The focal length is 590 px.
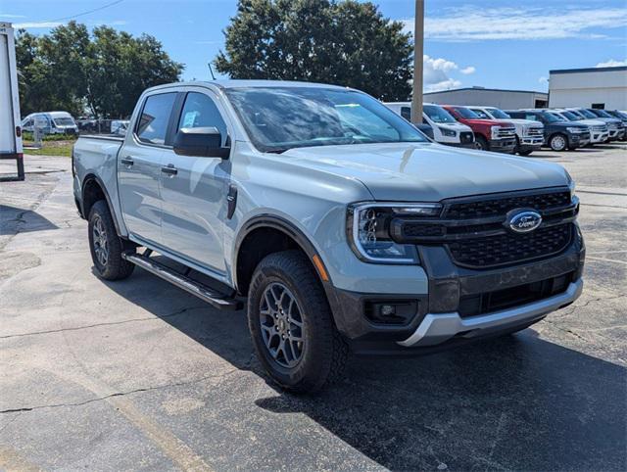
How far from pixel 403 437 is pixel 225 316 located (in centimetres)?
240

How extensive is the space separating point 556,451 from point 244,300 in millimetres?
2198

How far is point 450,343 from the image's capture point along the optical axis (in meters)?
3.16

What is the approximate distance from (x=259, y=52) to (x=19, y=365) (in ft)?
157

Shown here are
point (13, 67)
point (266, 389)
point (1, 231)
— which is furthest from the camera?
point (13, 67)

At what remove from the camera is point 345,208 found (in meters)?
3.07

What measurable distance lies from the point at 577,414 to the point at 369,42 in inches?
1880

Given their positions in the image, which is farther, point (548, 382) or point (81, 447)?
point (548, 382)

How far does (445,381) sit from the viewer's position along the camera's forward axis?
3.86 m

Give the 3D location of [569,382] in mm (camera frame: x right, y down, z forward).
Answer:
(1657, 947, 3809)

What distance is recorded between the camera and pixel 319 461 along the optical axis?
9.74 ft

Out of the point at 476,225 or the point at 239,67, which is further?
the point at 239,67

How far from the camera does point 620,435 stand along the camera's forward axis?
318 centimetres

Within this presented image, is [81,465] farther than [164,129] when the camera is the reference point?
No

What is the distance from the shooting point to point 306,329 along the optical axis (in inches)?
132

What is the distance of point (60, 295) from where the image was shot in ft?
18.8

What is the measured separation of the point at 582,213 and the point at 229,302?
761 centimetres

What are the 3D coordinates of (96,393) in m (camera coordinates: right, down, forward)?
(-1.37, 0.99, 3.72)

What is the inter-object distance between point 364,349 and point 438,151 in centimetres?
165

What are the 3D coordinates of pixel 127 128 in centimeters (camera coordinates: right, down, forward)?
(-186, -107, 590)

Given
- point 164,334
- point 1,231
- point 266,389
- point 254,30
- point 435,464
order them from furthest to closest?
point 254,30 → point 1,231 → point 164,334 → point 266,389 → point 435,464

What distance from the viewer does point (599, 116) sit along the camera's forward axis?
32.6 metres

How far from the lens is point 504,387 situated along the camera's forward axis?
148 inches
